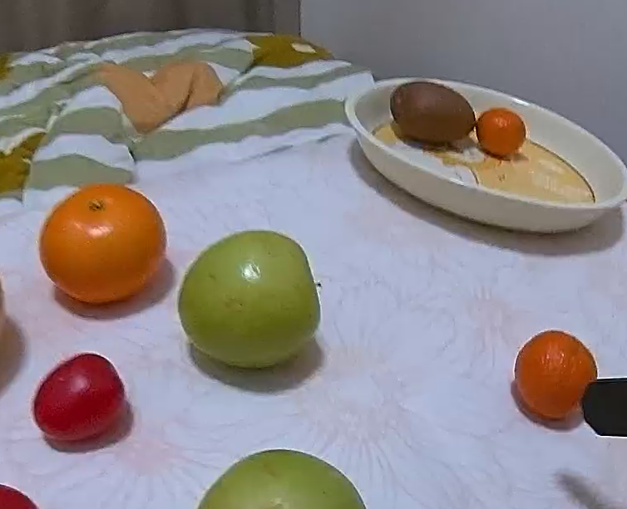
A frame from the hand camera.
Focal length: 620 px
Checking: how far is the point at column 264, row 182 from my camera right now (m)? Digits only. 0.377
Checking: how far is the point at column 114, row 374 from my camera right now (m)? Digits only. 0.211
Checking: how far is the point at column 446, row 493 from my camera right now (m)? Digits only. 0.205
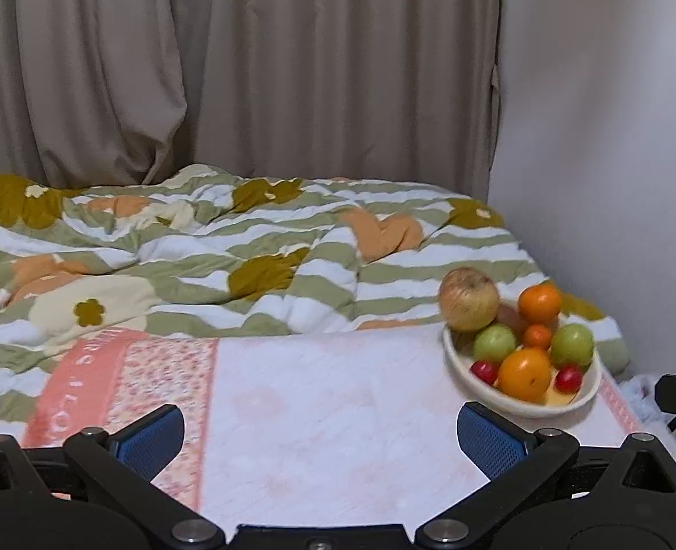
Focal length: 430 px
Checking: how far is the point at column 301, row 5 from my camera right now (m)? Digits only. 1.227
Checking: how far is the point at column 128, row 56 from my camera right now (m)? Digits only. 1.110
Checking: how far is the point at column 302, row 21 from my camera right now (m)? Digits only. 1.263
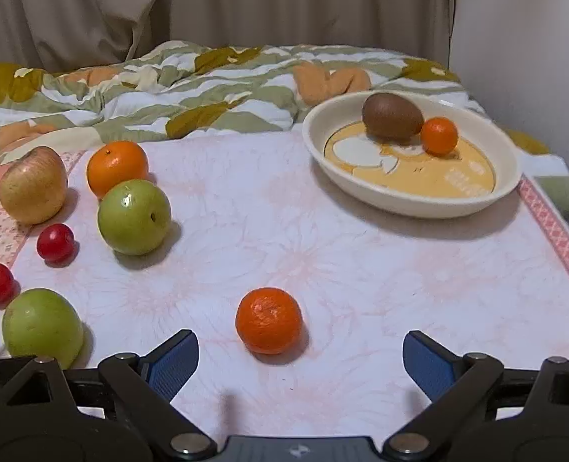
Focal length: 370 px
Checking: how far is the point at column 163, row 35 from my camera right now (m)? Digits only. 1.284
Checking: how far is the point at column 481, row 248 from my camera right now (m)? Digits only. 0.249
Checking: how far is the point at column 126, row 240 from my camera right now (m)? Digits only. 0.236
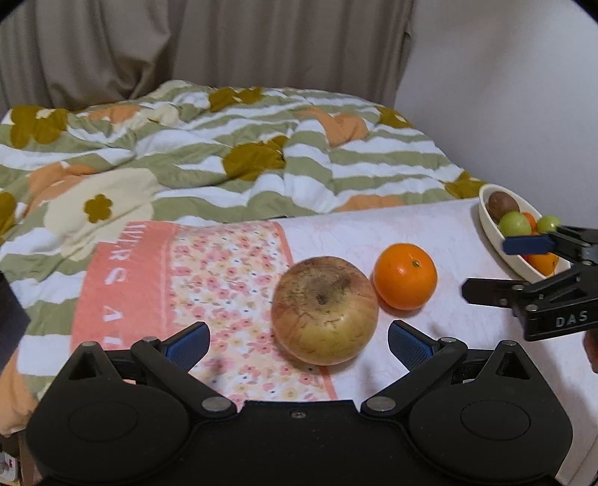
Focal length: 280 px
Checking: how far is the point at column 229, row 337 from my camera right now (m)? Digits only. 0.197
Checking: how far is the point at column 511, row 291 from my camera right now (m)? Digits only. 0.134
Checking: how far is the point at column 433, row 297 from my camera right now (m)? Digits only. 0.248
